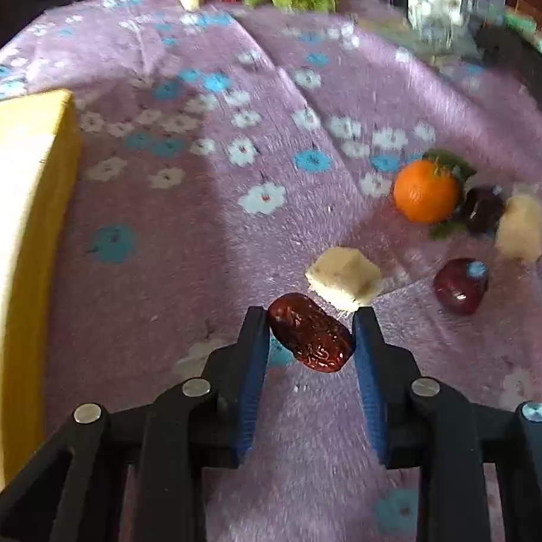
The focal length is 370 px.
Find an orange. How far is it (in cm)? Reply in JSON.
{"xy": [427, 194], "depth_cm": 18.8}
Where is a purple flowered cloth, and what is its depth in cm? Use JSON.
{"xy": [248, 143], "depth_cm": 23.2}
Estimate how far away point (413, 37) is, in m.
0.370
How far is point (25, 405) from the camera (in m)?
0.094
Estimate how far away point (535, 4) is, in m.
0.942
